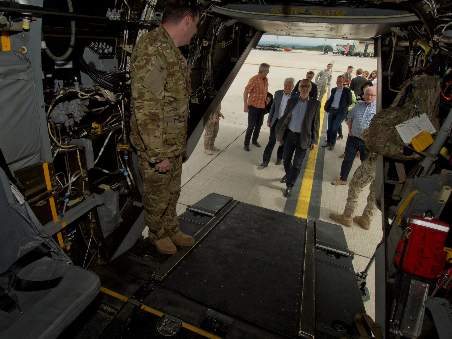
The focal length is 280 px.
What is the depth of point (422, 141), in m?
2.305
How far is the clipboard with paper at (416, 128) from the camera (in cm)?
237.9
